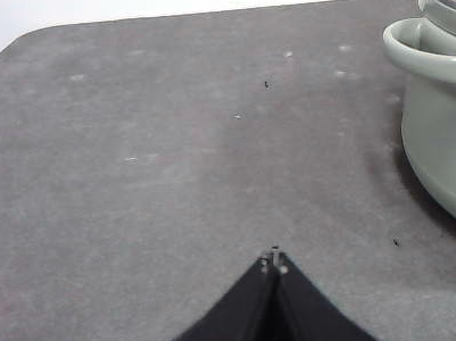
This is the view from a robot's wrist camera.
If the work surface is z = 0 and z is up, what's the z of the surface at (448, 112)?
roughly 82 millimeters
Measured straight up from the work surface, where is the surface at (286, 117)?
roughly 0 millimeters
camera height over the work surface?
roughly 210 millimeters
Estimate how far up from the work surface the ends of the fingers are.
roughly 117 millimeters
